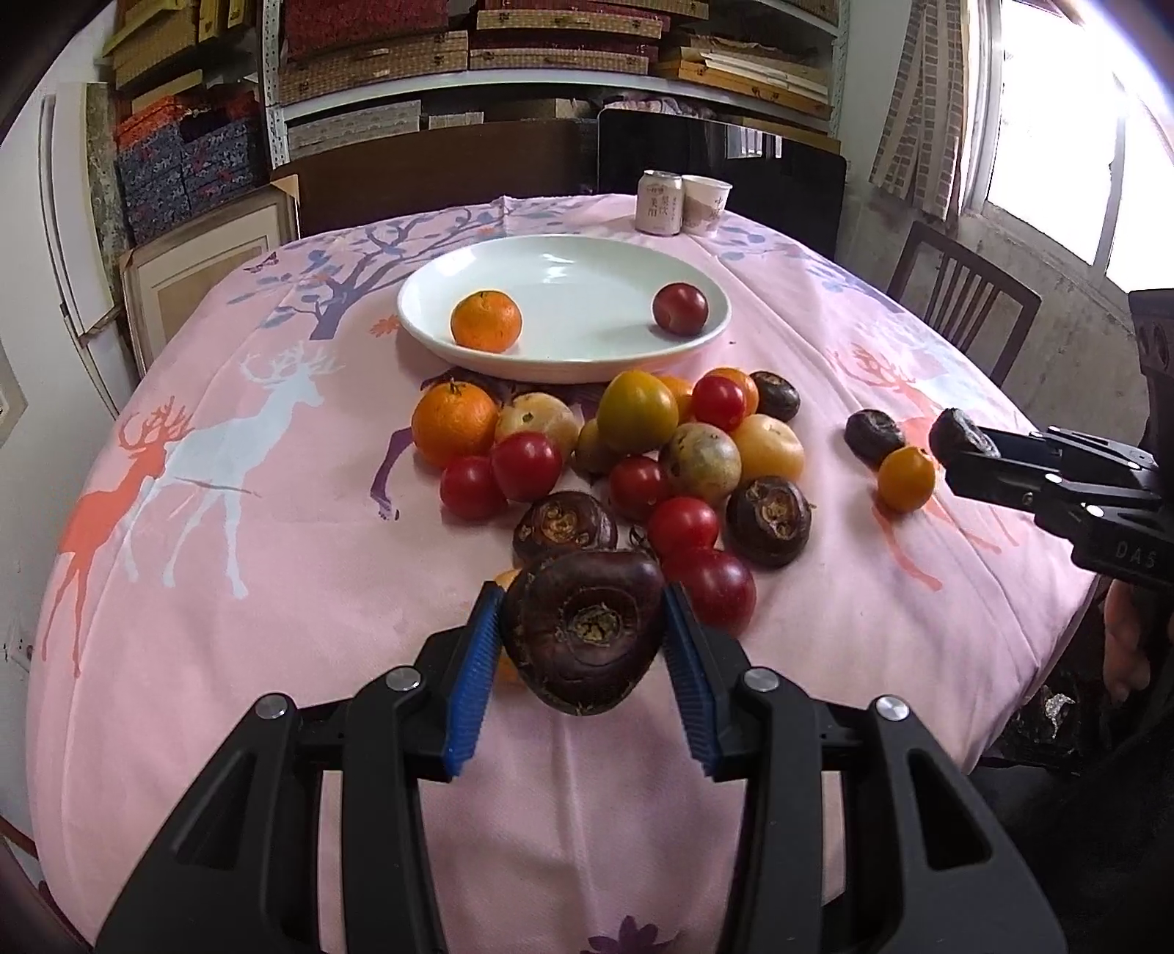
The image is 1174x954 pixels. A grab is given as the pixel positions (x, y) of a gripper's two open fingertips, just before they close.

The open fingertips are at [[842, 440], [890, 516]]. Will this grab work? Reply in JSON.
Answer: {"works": false, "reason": "misses"}

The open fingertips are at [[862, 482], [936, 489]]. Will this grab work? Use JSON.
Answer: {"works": true}

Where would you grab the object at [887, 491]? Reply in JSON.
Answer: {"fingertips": [[866, 457], [938, 517]]}

